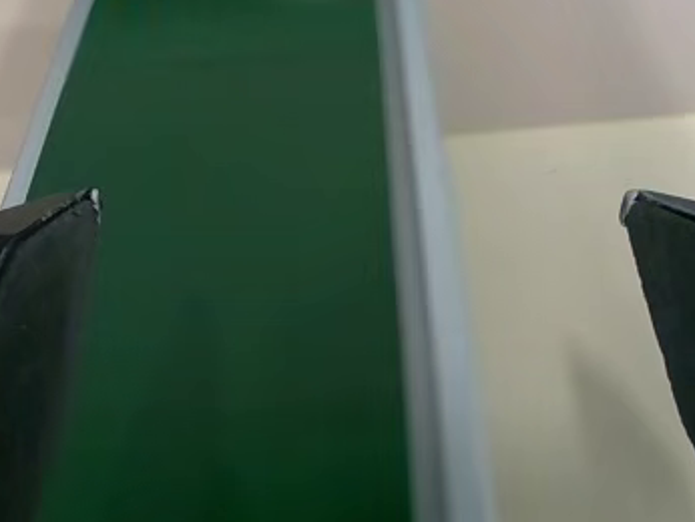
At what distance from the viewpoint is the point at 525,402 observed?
0.630 ft

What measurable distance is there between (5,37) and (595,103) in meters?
0.226

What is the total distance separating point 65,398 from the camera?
8.8 cm

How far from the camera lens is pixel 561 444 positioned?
185 millimetres

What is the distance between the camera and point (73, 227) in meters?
0.091

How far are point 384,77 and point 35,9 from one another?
21.6 cm

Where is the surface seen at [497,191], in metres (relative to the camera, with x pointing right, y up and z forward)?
(0.043, 0.021, 0.233)

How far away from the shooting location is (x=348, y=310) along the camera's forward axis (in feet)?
0.405

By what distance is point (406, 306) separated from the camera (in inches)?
4.97

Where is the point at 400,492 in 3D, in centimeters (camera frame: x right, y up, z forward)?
(0.7, -3.0, 10.7)

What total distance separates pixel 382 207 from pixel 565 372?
0.267 feet

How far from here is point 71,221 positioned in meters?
0.090

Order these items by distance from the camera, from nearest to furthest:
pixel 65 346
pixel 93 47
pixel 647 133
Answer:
1. pixel 65 346
2. pixel 93 47
3. pixel 647 133

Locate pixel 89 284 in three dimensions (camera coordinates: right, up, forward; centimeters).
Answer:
(-3.2, -0.3, 9.6)

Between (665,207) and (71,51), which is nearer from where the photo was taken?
(665,207)

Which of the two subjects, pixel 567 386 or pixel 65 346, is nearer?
pixel 65 346

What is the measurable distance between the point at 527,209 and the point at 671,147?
0.048 m

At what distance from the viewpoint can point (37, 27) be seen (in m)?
0.305

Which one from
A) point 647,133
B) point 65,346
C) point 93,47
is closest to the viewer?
point 65,346

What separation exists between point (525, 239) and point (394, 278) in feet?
0.331

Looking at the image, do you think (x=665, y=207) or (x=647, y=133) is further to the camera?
(x=647, y=133)

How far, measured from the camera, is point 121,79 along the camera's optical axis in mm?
171
